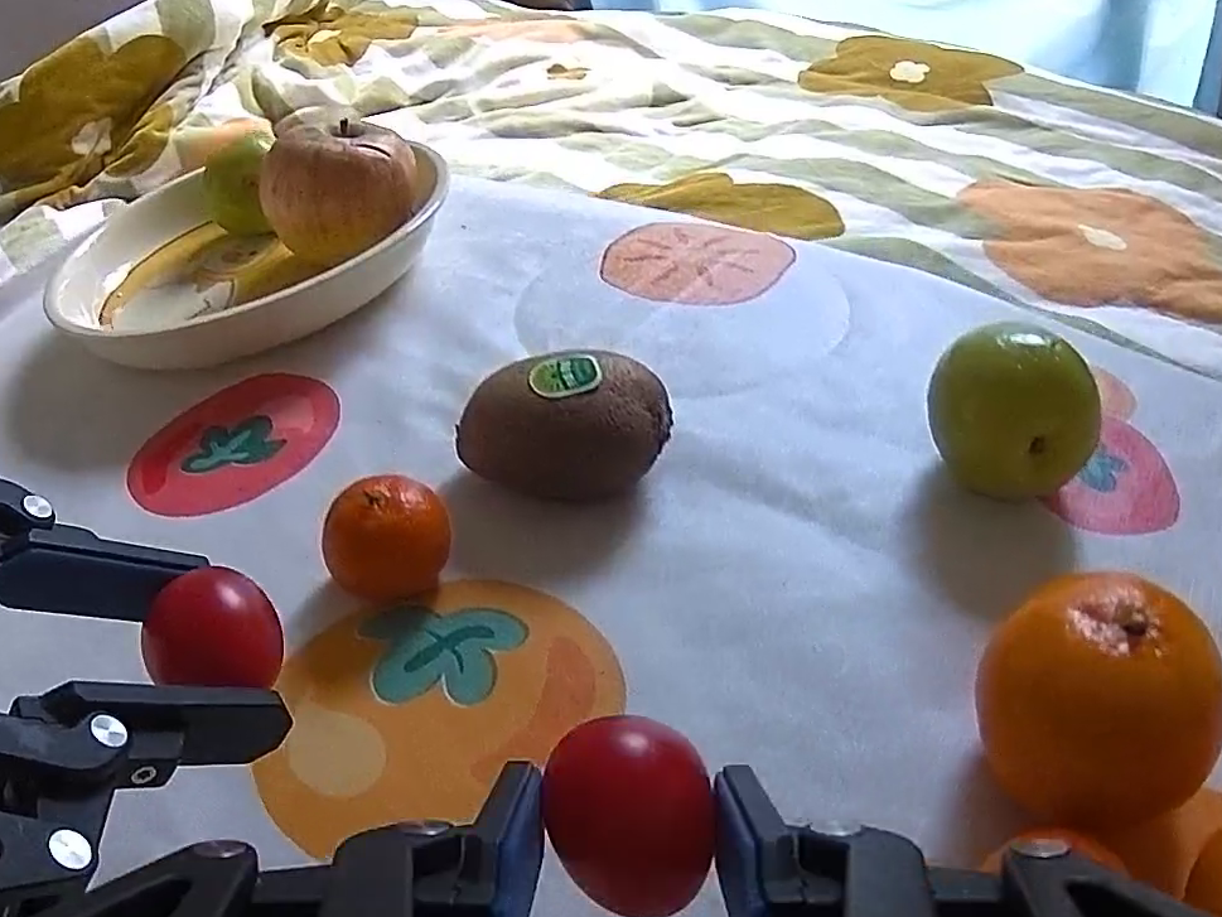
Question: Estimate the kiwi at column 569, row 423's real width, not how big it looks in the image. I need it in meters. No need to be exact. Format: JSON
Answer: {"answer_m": 0.04}

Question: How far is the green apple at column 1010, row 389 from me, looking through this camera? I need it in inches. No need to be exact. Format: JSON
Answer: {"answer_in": 10}

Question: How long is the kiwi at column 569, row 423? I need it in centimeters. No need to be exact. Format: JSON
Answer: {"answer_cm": 6}

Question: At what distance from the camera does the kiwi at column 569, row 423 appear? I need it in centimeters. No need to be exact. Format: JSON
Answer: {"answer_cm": 27}

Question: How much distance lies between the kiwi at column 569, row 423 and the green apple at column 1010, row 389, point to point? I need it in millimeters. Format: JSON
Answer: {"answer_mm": 128}

